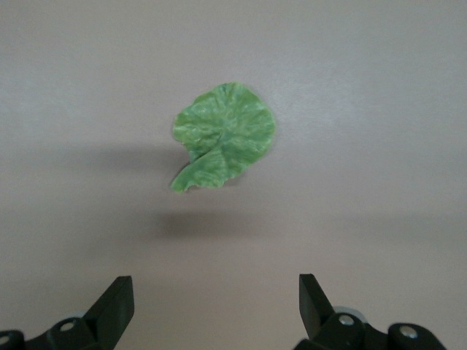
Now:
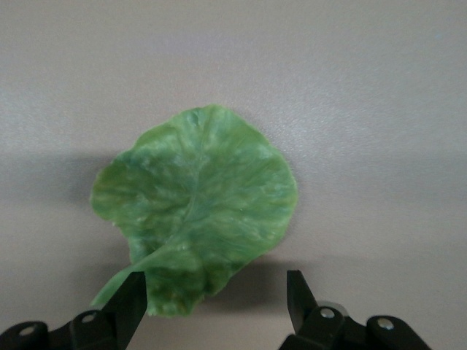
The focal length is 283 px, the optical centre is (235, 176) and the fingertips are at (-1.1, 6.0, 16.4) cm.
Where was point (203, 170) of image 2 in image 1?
[228, 115]
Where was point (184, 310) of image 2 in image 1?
[218, 185]
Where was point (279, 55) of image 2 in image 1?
[268, 55]
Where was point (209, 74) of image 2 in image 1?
[231, 65]
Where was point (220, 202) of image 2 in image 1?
[236, 132]
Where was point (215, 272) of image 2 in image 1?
[234, 167]
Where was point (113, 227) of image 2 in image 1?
[182, 144]
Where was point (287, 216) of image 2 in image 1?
[270, 139]
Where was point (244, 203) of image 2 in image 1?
[249, 133]
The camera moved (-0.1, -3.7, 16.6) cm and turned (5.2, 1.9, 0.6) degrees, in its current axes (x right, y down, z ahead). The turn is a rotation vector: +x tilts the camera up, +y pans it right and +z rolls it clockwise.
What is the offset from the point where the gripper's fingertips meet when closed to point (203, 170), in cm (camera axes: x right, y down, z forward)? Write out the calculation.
Match in image 1: (228, 115)
Lens distortion: small
Without the rotation = (228, 115) rotated by (-5.2, -1.9, -0.6) degrees = (218, 141)
Parallax in y = 141 - 170 = -29 px
Pixels from centre = 141 - 176 = -35 px
Depth = (focal length * move down - pixels from centre * move ahead) / parallax = (283 * (-3.7) - (-35) * 16.6) / (-29) = (-1047.1 - (-581)) / (-29) = -466.1 / (-29) = 16.1 cm
Right of the camera = (x - centre x) * depth / focal length = (203 - 235) * 16.1 / 283 = -1.8 cm
Down from the camera = (y - centre y) * depth / focal length = (170 - 176) * 16.1 / 283 = -0.3 cm
Offset = (right, down, depth) - fingertips = (-1.8, -0.3, 16.1) - (-1.1, 6.0, 16.4) = (-0.7, -6.3, -0.3) cm
If I closed now, would that point be between the fingertips? no
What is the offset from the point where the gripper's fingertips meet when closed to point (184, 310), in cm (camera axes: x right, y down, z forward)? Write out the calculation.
Match in image 1: (218, 185)
Lens distortion: small
Without the rotation = (218, 185) rotated by (-5.2, -1.9, -0.6) degrees = (209, 211)
Parallax in y = 211 - 310 = -99 px
Pixels from centre = 211 - 176 = 35 px
Depth = (focal length * move down - pixels from centre * move ahead) / parallax = (283 * (-3.7) - 35 * 16.6) / (-99) = (-1047.1 - 581) / (-99) = -1628.1 / (-99) = 16.4 cm
Right of the camera = (x - centre x) * depth / focal length = (184 - 235) * 16.4 / 283 = -3.0 cm
Down from the camera = (y - centre y) * depth / focal length = (310 - 176) * 16.4 / 283 = 7.8 cm
Offset = (right, down, depth) - fingertips = (-3.0, 7.8, 16.4) - (-1.1, 6.0, 16.4) = (-1.9, 1.8, 0.0) cm
If I closed now, would that point be between the fingertips? no
